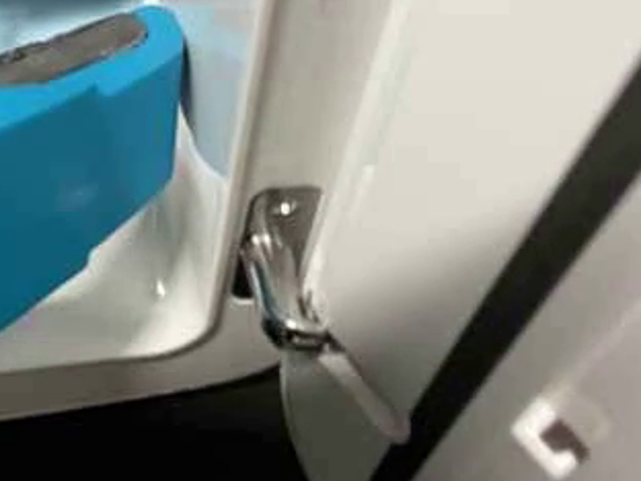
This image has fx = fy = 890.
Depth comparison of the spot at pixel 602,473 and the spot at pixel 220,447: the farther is the spot at pixel 220,447.
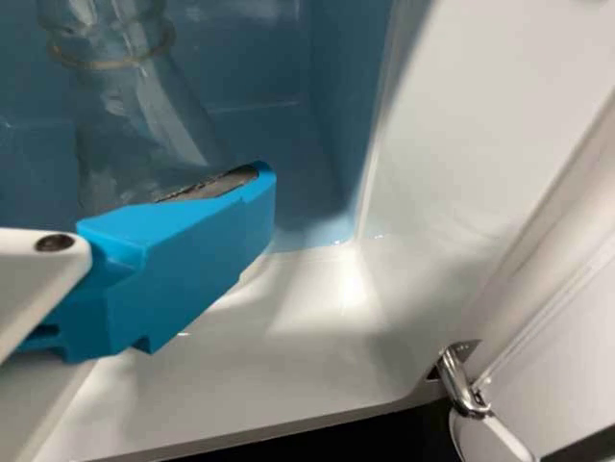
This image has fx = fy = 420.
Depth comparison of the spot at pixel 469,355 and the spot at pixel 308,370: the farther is the spot at pixel 308,370.
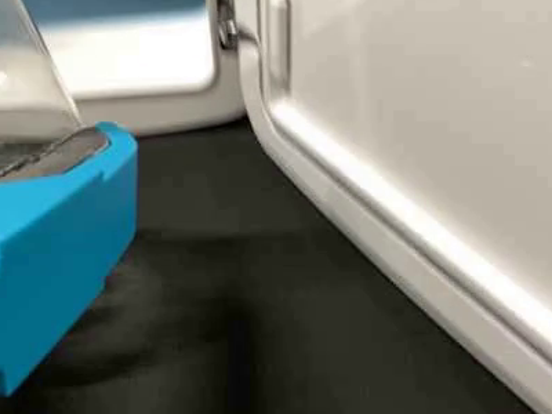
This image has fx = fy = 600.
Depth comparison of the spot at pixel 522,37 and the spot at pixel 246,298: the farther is the spot at pixel 246,298.
